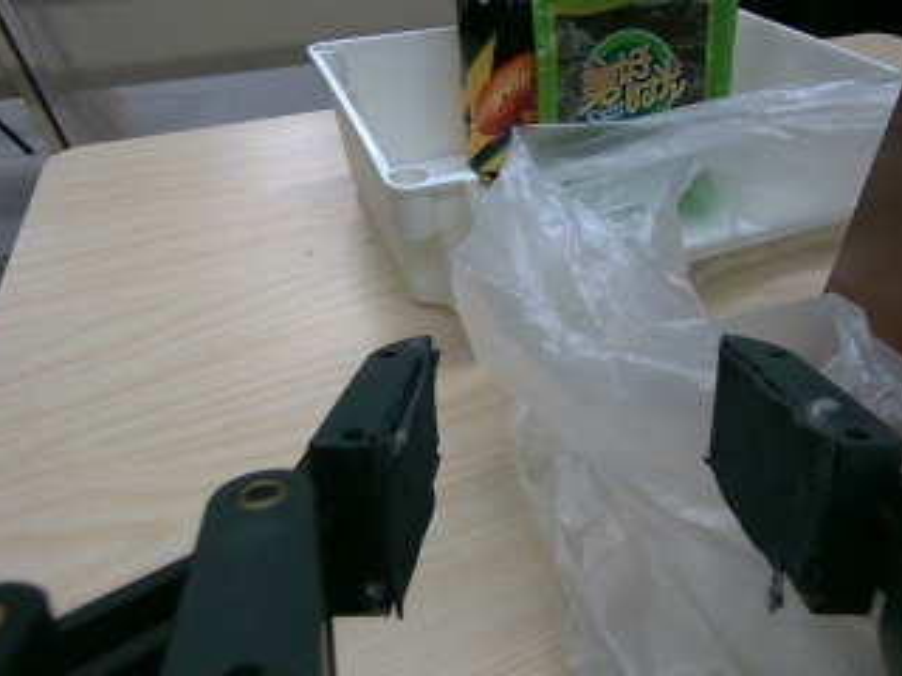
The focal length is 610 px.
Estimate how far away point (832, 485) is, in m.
0.069
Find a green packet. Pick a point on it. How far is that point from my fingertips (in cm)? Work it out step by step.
Where the fingertips would meet: at (578, 379), depth ≈ 11.4 cm
Green packet: at (638, 54), depth ≈ 32.4 cm
Forward = object depth − fingertip depth = 32.4 − 11.4 = 21.0 cm
Right of the fingertips ≈ 5.0 cm
Down from the fingertips ≈ -15.8 cm
Distance = √(forward² + right² + down²) = √(21.0² + 5.0² + (-15.8)²) = 26.8 cm
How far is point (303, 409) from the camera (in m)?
0.256
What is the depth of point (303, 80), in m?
2.208
